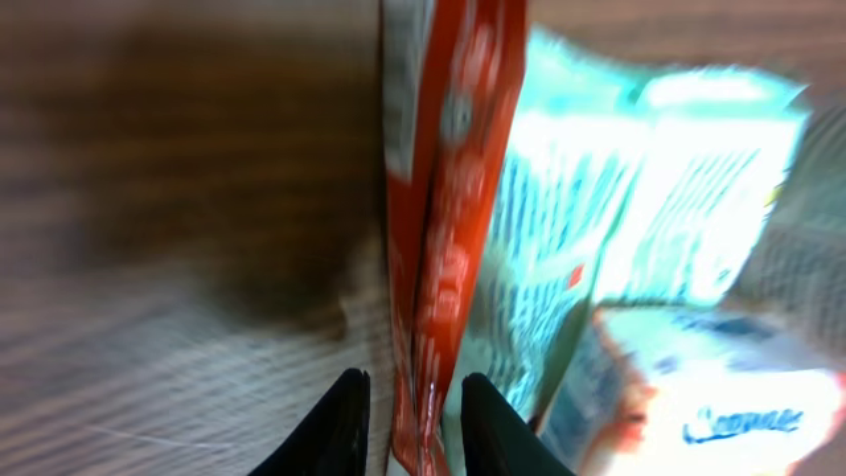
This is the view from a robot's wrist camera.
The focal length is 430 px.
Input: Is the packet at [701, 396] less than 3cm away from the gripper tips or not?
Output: nope
